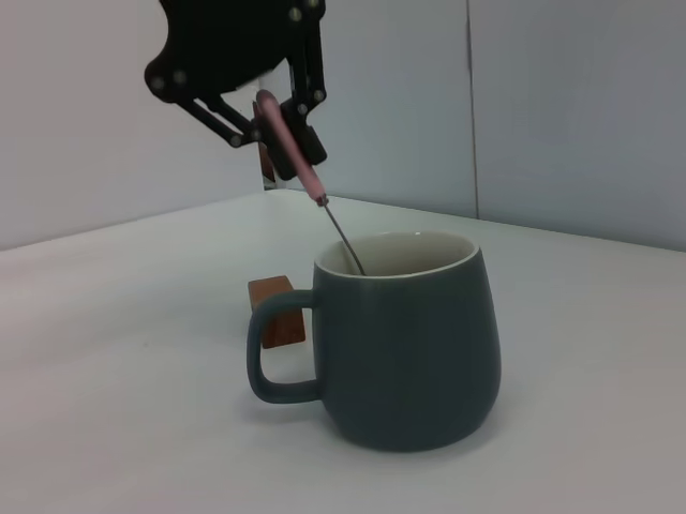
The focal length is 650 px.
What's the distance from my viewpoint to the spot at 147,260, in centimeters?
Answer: 67.7 centimeters
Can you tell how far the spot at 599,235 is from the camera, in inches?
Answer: 23.3 inches
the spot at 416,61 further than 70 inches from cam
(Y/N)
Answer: N
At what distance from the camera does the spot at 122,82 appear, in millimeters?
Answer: 832 millimeters
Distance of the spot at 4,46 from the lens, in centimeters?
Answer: 74.5 centimeters
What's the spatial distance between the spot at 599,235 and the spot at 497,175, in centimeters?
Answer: 12.3 centimeters
